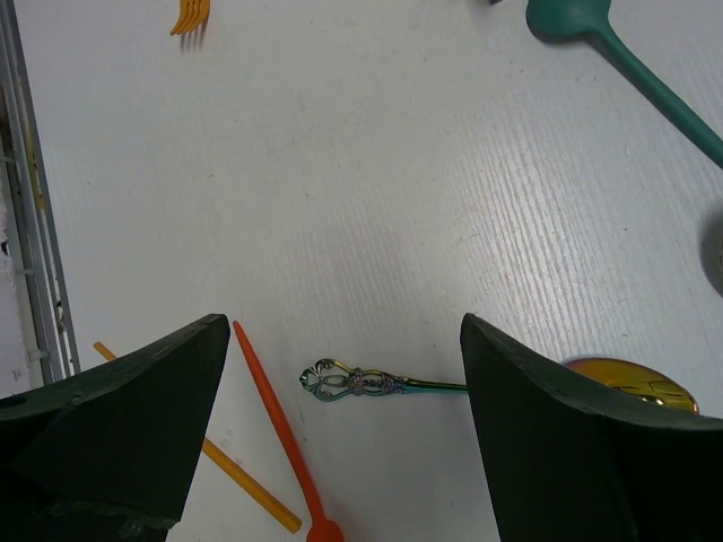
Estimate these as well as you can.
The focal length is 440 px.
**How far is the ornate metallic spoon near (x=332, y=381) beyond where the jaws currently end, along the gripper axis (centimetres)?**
4.0

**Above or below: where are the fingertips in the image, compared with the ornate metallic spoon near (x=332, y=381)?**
above

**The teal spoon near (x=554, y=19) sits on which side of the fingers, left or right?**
right

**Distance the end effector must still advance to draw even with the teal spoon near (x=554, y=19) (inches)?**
7.5

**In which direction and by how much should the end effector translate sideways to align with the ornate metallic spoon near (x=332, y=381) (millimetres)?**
left: 12

